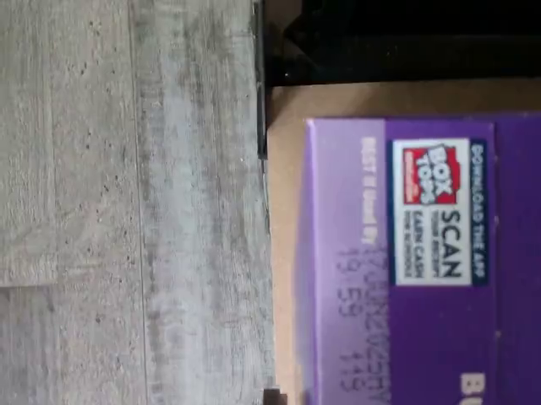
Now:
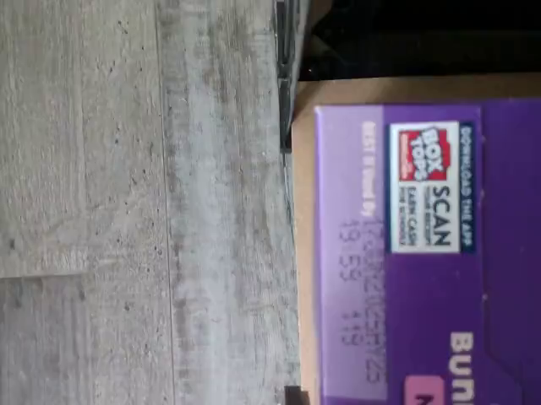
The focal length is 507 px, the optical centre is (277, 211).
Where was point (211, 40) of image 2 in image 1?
[187, 41]
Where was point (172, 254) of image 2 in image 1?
[146, 264]
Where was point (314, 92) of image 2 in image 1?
[291, 98]
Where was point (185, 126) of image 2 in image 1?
[160, 130]
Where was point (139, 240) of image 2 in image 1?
[111, 250]
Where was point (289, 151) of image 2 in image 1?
[266, 157]
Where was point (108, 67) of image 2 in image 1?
[79, 69]
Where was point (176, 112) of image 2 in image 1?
[150, 116]
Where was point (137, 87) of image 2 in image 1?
[109, 90]
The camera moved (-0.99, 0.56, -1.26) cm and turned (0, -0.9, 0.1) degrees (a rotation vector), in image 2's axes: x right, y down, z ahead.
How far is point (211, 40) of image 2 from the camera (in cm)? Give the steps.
Same point in image 1: (187, 41)
Lens distortion: small
Corrected for the turn = (187, 41) rotated by (0, 0.9, -0.1) degrees = (195, 42)
Disparity in x = 195 - 211 = -16 px
Pixels from centre = 195 - 277 = -82 px
Depth = (focal length · move right - pixels from centre · move ahead) / disparity = (507 · (-0.99) - (-82) · (-1.26)) / (-16) = (-501.93 - 103.32) / (-16) = -605.25 / (-16) = 37.8 cm
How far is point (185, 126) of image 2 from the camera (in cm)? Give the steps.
Same point in image 1: (160, 130)
Lens distortion: small
Corrected for the turn = (160, 130) rotated by (0, 0.9, -0.1) degrees = (168, 130)
Disparity in x = 168 - 185 = -17 px
Pixels from centre = 168 - 277 = -109 px
Depth = (focal length · move right - pixels from centre · move ahead) / disparity = (507 · (-0.99) - (-109) · (-1.26)) / (-17) = (-501.93 - 137.34) / (-17) = -639.27 / (-17) = 37.6 cm
